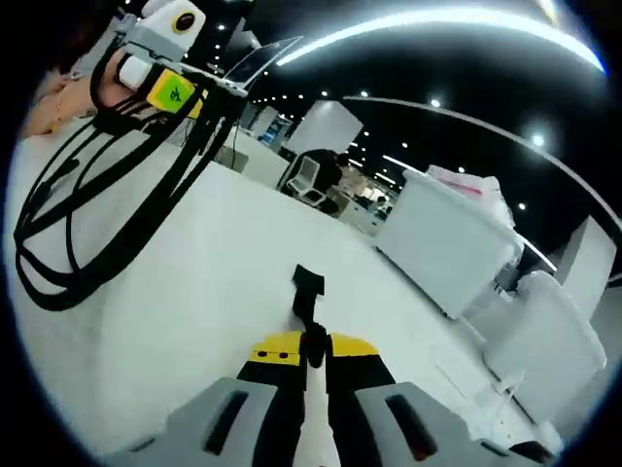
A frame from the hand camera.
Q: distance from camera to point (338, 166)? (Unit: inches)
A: That's 118.0 in.
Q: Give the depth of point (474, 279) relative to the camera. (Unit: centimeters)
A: It's 40.1 cm away.
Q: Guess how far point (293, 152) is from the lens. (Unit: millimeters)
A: It's 4524 mm away.
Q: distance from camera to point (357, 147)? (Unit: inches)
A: Approximately 206.2 in.
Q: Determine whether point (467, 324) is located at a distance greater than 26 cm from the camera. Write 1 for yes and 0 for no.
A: 1
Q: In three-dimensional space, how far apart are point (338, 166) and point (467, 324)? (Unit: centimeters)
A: Straight line: 280.3 cm.
